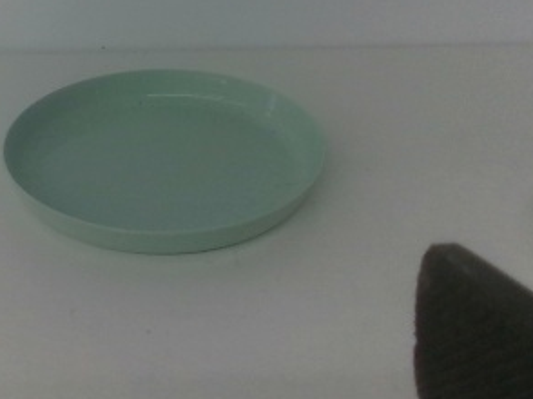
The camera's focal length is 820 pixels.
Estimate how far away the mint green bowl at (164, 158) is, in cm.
46.3
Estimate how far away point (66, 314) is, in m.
0.371
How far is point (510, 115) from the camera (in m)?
0.529
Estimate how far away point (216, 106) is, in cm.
53.5
